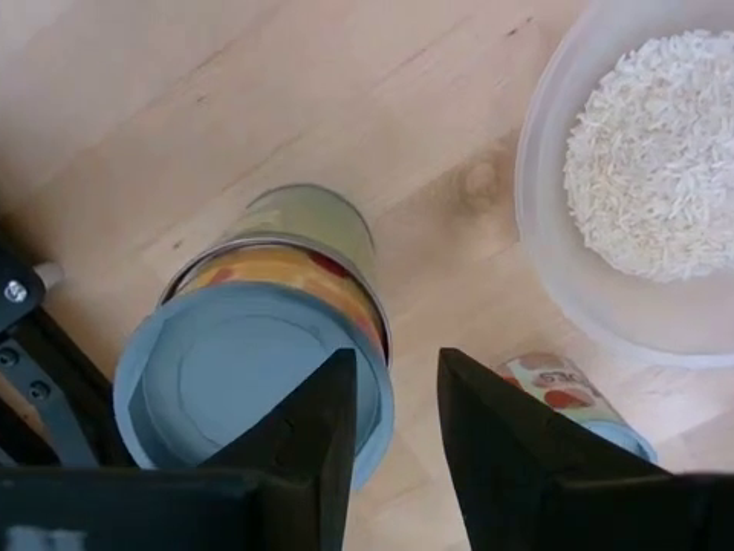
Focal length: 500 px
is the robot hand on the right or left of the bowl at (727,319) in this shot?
Left

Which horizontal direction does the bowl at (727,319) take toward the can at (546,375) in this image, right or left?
Left

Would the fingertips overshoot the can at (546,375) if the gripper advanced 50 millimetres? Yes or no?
No

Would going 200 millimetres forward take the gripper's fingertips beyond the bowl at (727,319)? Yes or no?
Yes

